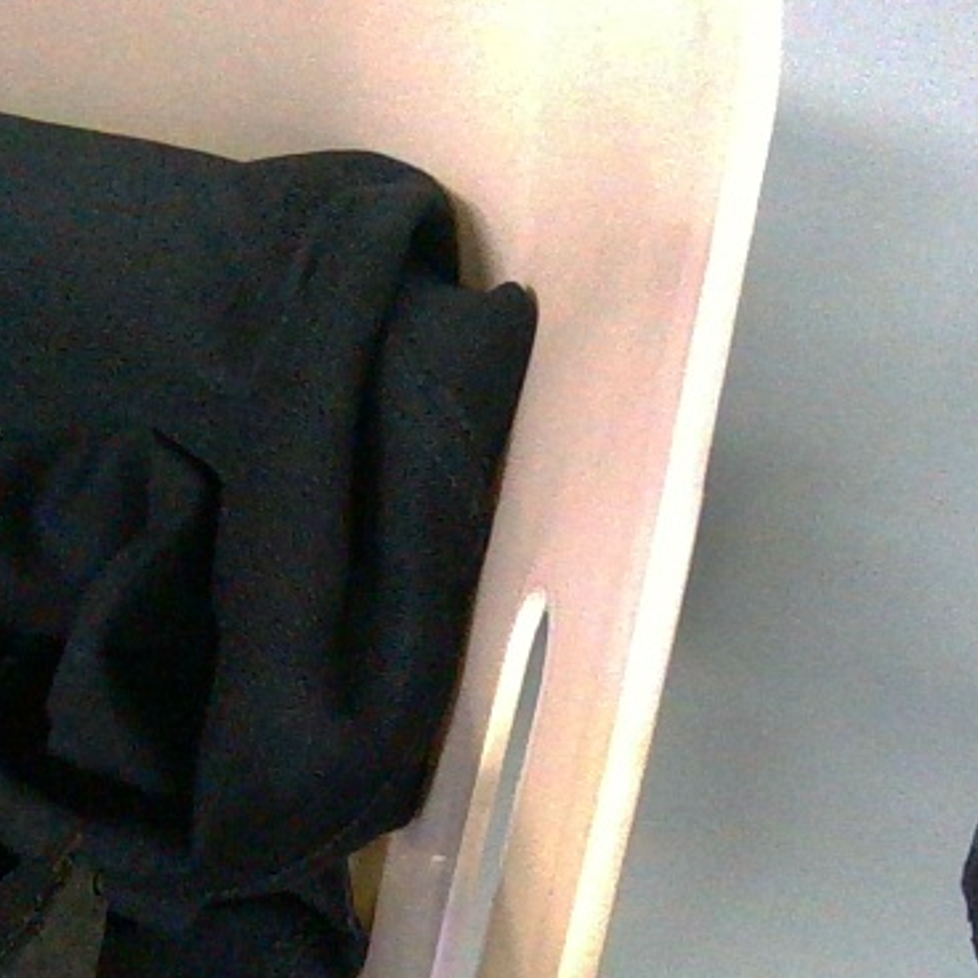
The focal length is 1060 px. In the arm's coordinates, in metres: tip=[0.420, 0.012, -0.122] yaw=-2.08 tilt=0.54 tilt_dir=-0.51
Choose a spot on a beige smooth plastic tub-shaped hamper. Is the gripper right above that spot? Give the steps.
Beige smooth plastic tub-shaped hamper: pixel (479, 94)
Spot straight below the gripper: (500, 851)
Error right in the image ≈ 0.001 m
Error up in the image ≈ 0.108 m
Image right, in the arm's axes = (cos(yaw), sin(yaw)) = (cos(-2.08), sin(-2.08)) = (-0.487, -0.873)
Image up, in the arm's axes = (-sin(yaw), cos(yaw)) = (0.873, -0.487)
Move = error right · image right + error up · image up = 0.001 · (-0.487, -0.873) + 0.108 · (0.873, -0.487) = (0.094, -0.053) m
New position = tip + move = (0.420, 0.012) + (0.094, -0.053) = (0.514, -0.041) m
Length of the move = √(0.094² + (-0.053)²) = 0.108 m
Lined up (within 0.02 m)? 0.108 ≥ 0.02, so no
